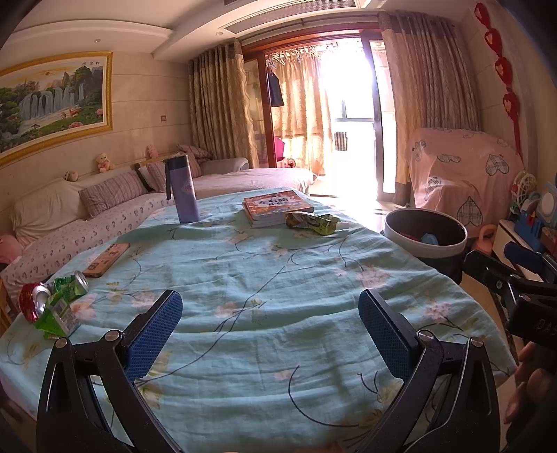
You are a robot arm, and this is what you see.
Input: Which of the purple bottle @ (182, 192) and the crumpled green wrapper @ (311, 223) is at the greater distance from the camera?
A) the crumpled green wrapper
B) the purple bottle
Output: B
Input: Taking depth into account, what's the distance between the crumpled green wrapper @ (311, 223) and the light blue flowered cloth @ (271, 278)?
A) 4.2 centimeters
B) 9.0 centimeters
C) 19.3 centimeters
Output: C
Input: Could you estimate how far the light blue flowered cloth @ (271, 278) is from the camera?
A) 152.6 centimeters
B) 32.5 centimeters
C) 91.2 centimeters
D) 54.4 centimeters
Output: B
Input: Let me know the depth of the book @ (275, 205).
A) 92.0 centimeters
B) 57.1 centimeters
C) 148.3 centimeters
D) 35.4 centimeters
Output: B
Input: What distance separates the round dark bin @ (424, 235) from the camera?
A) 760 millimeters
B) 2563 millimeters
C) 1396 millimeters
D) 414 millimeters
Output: D
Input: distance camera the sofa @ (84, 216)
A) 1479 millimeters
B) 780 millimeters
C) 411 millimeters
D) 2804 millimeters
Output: A
